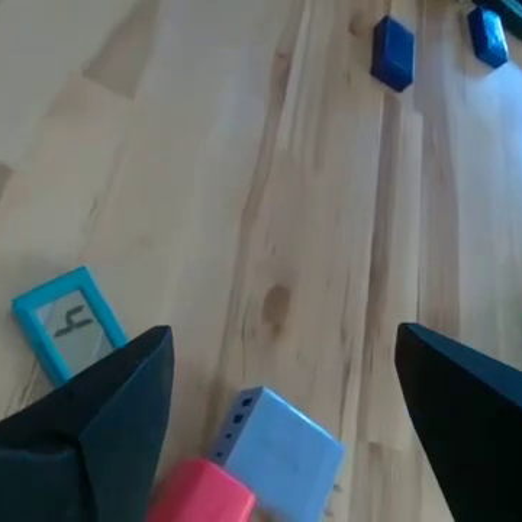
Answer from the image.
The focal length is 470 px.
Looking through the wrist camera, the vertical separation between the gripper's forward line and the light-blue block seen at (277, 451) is ten centimetres down.
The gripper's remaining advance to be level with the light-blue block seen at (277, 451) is eight centimetres.
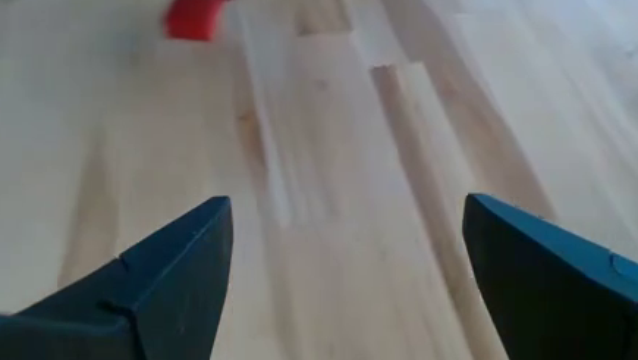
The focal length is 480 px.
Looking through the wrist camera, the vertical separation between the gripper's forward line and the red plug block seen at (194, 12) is two centimetres up.
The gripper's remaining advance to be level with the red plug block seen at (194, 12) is twenty-two centimetres.
